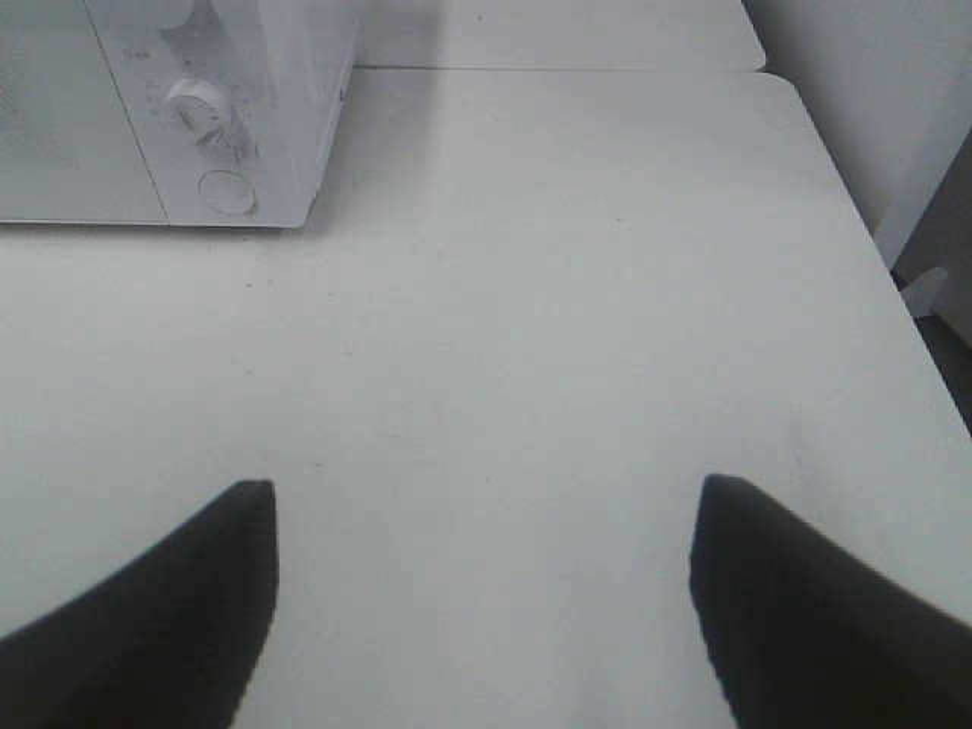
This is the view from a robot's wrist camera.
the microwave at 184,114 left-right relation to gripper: left
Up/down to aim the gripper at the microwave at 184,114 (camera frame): up
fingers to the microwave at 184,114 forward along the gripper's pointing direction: 36cm
